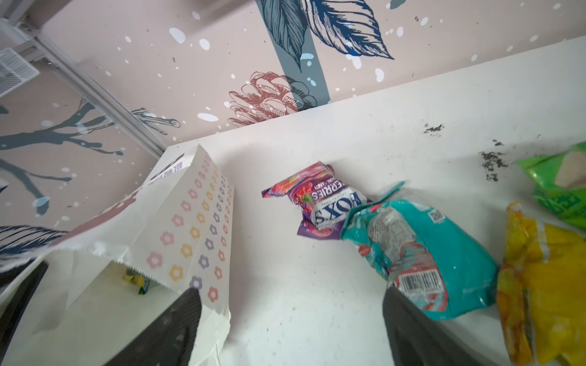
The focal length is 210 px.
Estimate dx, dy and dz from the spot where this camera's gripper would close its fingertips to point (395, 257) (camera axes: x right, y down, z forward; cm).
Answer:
(11.0, 2.5, 12.4)

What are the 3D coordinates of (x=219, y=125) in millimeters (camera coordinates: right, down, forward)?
(-220, -160, 635)

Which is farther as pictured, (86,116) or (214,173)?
(86,116)

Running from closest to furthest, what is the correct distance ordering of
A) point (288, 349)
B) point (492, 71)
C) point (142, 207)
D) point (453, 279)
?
point (453, 279) → point (142, 207) → point (288, 349) → point (492, 71)

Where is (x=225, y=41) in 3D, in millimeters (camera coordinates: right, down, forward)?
(-146, -288, 454)

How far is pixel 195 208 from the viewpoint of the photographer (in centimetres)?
26.2

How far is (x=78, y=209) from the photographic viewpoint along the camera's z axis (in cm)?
56.1

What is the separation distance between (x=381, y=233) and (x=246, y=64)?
0.450 meters

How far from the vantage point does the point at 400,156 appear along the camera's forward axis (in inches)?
13.08

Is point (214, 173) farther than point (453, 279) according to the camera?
Yes

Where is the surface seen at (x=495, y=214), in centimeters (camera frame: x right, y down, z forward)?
(23.6, 3.7, 23.6)

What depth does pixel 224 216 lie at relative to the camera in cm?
32.0

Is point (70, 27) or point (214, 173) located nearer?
point (214, 173)

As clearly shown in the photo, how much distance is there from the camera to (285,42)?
43.4cm

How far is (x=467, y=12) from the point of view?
0.344 meters

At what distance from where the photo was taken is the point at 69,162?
0.552 metres

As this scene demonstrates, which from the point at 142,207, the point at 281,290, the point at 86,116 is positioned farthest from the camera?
the point at 86,116

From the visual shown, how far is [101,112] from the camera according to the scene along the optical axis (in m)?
0.622

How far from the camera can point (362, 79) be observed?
45.7cm

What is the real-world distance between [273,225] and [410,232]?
208mm

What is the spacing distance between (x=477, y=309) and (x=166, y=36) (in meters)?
0.676

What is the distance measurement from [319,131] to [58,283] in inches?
16.78

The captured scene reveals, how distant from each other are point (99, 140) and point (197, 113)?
0.996 feet

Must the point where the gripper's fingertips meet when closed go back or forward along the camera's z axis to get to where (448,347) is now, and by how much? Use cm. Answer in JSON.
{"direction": "back", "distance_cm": 3.3}

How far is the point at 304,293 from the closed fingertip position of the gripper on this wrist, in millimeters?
197

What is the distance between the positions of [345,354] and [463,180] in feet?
0.817

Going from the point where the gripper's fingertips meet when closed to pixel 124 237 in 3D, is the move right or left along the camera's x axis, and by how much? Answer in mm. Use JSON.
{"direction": "left", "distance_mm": 141}
